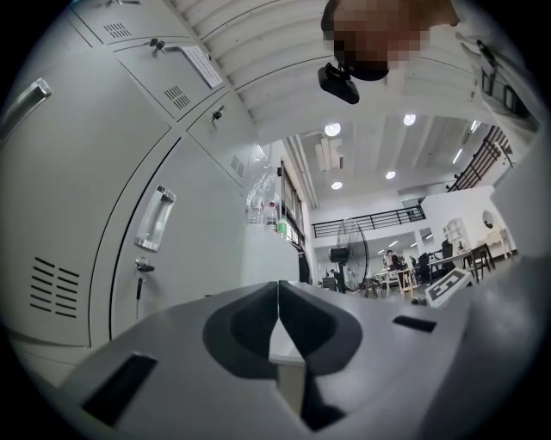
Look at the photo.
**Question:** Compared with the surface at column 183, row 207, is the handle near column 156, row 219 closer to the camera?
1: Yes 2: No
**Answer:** 1

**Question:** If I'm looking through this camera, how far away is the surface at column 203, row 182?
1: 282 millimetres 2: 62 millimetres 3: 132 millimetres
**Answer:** 1

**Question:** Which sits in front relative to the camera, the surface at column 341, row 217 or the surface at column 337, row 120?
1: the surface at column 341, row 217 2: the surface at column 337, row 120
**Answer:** 2

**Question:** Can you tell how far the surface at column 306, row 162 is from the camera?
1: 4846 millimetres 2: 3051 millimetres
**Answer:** 1

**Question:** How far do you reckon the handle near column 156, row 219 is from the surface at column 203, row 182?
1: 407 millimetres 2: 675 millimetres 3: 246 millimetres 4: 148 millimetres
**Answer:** 4

